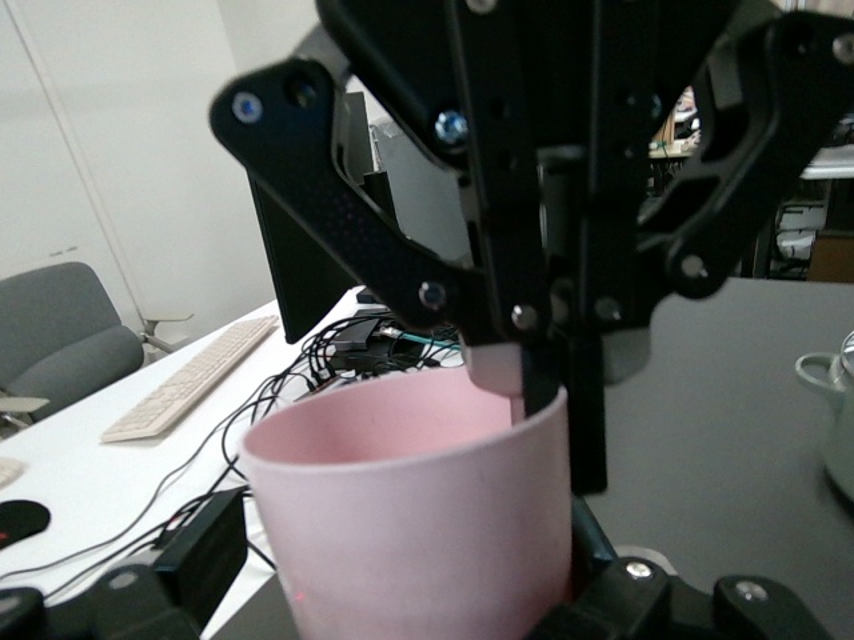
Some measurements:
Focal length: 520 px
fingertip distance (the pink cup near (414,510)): 78 mm
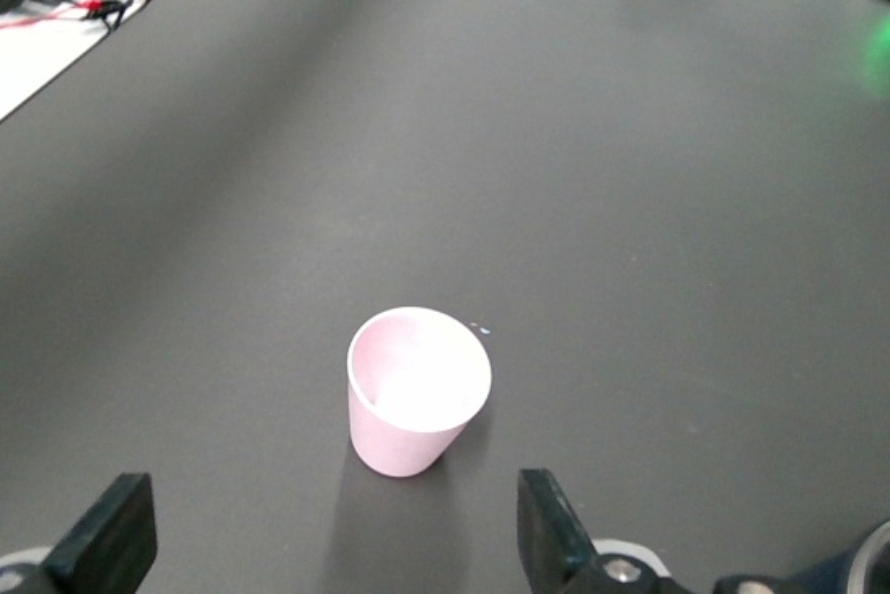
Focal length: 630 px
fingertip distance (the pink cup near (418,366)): 219 mm
